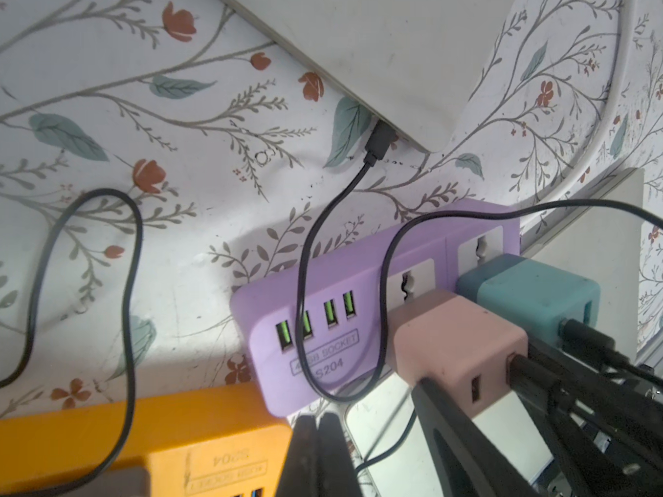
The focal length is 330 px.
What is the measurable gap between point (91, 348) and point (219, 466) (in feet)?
0.221

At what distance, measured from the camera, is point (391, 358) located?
153 millimetres

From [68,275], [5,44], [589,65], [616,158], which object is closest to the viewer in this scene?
[5,44]

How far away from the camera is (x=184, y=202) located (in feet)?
0.420

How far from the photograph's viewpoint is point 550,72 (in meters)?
0.200

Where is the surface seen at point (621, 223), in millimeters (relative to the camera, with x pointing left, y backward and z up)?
(-238, -274, 19)

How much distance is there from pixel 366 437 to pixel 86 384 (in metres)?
0.144

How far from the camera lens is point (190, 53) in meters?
0.118

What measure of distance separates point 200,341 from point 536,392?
5.32 inches

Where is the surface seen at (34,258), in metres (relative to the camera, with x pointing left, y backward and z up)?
(0.103, -0.112, -0.003)

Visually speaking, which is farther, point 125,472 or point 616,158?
point 616,158

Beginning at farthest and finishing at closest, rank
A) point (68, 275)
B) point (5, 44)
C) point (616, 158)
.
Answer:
point (616, 158) > point (68, 275) > point (5, 44)

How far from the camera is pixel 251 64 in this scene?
0.127 metres

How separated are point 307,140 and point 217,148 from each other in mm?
38

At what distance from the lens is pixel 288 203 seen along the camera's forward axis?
14.7 cm

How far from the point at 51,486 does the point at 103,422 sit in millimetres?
23

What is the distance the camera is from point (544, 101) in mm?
204

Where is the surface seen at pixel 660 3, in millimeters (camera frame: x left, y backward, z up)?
(-228, -230, 159)

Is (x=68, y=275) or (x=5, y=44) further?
(x=68, y=275)

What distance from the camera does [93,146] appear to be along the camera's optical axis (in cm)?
11.2

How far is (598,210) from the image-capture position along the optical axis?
0.835ft

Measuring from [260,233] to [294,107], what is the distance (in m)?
0.052

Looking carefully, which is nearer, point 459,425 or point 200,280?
point 459,425
